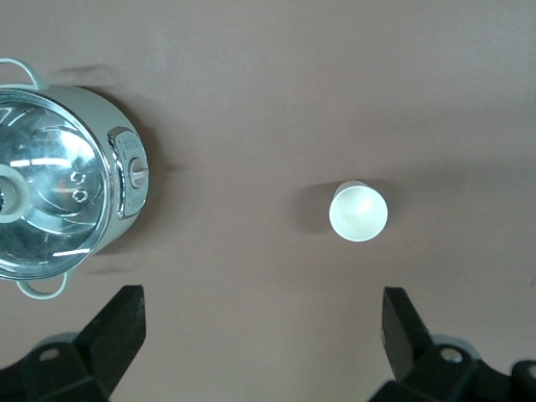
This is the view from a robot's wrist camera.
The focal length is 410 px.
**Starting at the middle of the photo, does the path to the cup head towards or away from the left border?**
Away from

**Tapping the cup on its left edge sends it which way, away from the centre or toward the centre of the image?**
Away from the centre

